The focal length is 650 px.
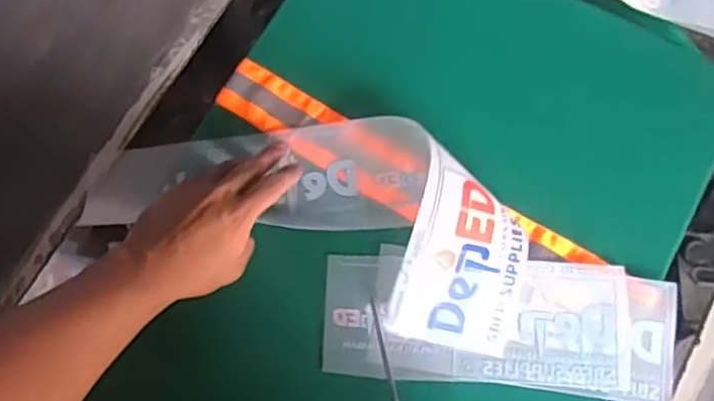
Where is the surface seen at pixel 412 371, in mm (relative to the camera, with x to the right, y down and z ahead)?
(44, 137, 526)

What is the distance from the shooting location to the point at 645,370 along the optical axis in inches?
21.08

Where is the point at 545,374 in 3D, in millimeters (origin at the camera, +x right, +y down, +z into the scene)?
(150, 139, 531)

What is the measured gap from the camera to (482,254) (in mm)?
514

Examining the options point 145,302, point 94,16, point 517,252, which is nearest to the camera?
point 145,302

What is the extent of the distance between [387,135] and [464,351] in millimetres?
191

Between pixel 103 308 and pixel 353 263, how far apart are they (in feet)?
0.691

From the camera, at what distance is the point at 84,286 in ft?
1.329

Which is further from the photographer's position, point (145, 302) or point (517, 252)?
point (517, 252)

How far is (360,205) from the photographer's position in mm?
563

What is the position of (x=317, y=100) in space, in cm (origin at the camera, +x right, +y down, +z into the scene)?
(-3.7, -9.1, 59.0)

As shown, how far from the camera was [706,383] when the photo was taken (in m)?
0.535

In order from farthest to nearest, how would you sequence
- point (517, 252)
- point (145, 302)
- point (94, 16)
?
point (94, 16) > point (517, 252) > point (145, 302)

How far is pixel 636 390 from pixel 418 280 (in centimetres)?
19.6

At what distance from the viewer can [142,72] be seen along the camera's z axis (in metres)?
0.598

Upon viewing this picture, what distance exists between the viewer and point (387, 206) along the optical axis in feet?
1.849

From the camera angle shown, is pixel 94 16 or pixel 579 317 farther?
pixel 94 16

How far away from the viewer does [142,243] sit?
0.460 meters

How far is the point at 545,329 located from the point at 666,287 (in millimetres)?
106

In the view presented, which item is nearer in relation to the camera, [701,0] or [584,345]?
[584,345]

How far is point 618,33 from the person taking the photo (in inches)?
24.25

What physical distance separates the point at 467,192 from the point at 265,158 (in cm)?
16.5

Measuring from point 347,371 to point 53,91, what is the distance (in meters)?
0.357
